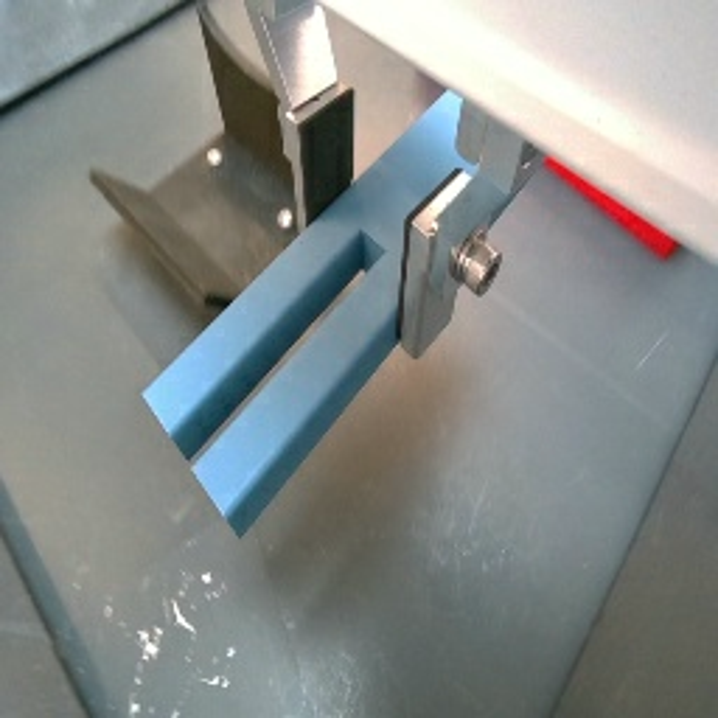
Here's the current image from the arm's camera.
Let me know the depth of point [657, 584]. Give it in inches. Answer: 6.7 inches
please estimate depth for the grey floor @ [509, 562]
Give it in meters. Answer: 0.196 meters
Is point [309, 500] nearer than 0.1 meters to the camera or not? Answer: no
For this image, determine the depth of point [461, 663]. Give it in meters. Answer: 0.179 meters
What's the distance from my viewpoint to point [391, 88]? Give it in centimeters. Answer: 36.0 centimeters
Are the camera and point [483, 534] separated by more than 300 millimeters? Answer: no
